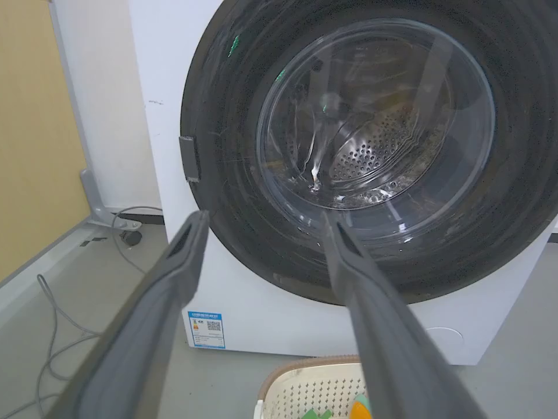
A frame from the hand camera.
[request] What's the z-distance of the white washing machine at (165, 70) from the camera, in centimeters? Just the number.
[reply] 34.9
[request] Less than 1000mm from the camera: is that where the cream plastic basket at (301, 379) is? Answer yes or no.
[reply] Yes
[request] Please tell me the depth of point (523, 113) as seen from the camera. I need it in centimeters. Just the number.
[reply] 32.1
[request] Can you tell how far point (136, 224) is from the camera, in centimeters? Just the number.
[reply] 101.5
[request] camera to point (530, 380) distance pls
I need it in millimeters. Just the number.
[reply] 583
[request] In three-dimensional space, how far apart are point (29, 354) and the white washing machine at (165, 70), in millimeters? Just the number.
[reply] 727
